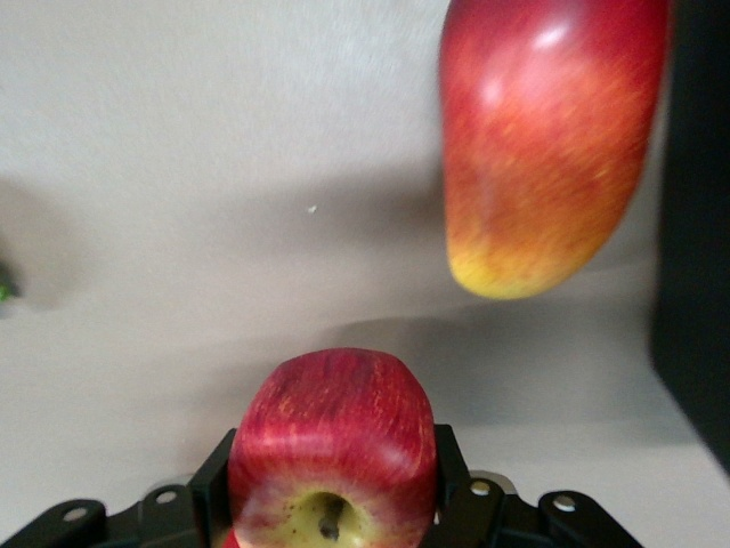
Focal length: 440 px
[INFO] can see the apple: Yes.
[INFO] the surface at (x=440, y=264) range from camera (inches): 7.4
